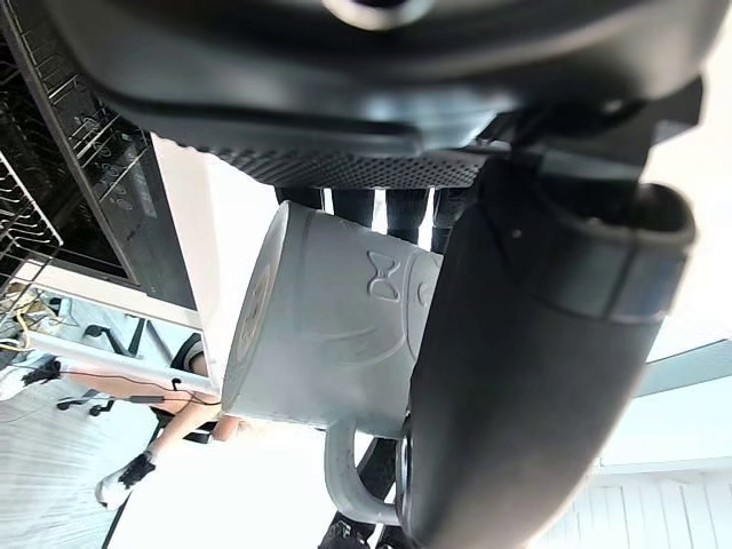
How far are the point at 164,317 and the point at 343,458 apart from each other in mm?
737

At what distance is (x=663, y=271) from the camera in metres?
0.040

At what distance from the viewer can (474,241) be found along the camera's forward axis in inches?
1.91

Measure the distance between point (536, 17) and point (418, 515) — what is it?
0.078 meters

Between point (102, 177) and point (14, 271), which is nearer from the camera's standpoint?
point (102, 177)

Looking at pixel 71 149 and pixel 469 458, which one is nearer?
pixel 469 458

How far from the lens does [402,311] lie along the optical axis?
0.317ft

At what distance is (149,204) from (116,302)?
386 millimetres

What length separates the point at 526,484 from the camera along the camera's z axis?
0.179 ft

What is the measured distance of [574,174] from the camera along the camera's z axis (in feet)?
0.138

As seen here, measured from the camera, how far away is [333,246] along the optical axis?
0.091 m

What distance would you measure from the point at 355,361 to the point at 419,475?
0.037 metres

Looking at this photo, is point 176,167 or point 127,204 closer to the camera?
point 176,167

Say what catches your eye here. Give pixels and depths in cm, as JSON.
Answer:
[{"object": "cup", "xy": [332, 343], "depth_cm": 9.2}]

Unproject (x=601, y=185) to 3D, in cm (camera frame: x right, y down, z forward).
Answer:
(2.7, -1.3, 4.2)

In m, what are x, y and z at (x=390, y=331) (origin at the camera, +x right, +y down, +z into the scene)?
(0.002, 0.011, 0.096)

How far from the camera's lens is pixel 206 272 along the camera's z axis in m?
0.453

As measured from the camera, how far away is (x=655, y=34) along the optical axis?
0.036 m
